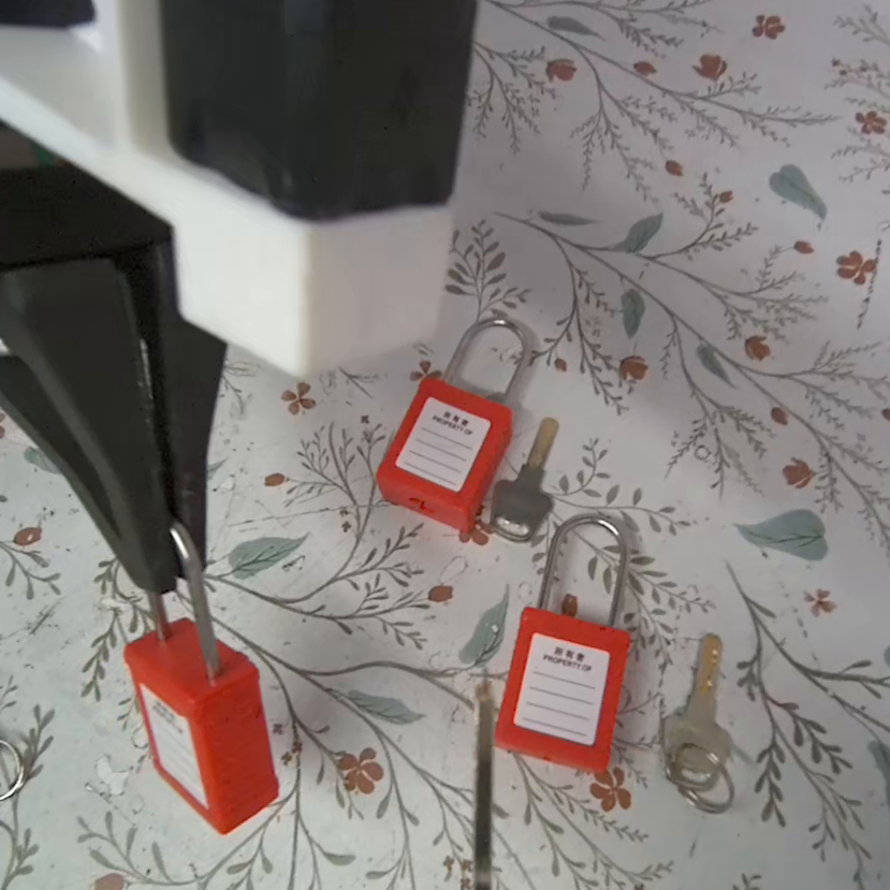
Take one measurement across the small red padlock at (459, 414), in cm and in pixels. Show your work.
Real size: about 4.0 cm
Opposite edges: (415, 395), (510, 436)
Size in pixels = sqrt((510 - 415)^2 + (436 - 395)^2) = 103 px
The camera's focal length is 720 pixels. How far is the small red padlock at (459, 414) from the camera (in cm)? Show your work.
Depth = focal length * real size / size in pixels = 720 * 4.0 / 103 = 28.0 cm
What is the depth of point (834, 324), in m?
0.309
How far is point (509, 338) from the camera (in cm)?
31.3
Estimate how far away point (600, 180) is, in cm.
33.9
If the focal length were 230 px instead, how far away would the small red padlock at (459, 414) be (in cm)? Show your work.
Depth = focal length * real size / size in pixels = 230 * 4.0 / 103 = 8.9 cm
